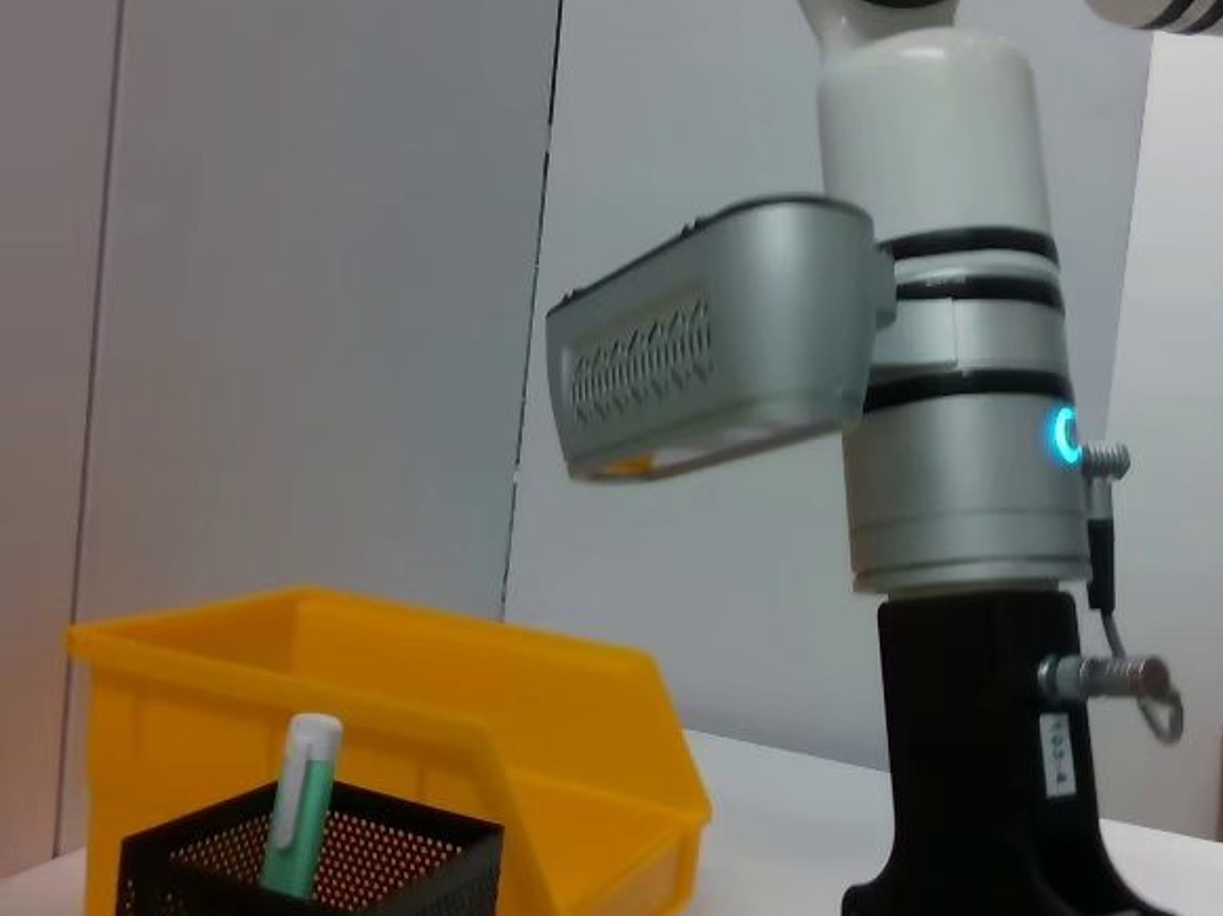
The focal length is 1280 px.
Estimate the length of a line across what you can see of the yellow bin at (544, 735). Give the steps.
Actual size ≈ 23.5 cm
Opposite edges: (89, 757), (697, 776)
Size in the image = sqrt((697 - 89)^2 + (776 - 757)^2) = 608 px
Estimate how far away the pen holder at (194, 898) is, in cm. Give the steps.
Actual size ≈ 9.6 cm
Opposite edges: (121, 864), (499, 864)
Size in the image = 499 - 121 = 378 px
Distance = focal length * actual size / size in the image = 1280 * 9.6 / 378 = 32.5 cm
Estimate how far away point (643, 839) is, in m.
0.531
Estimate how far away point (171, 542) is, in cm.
61.6
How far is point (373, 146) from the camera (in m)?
0.734
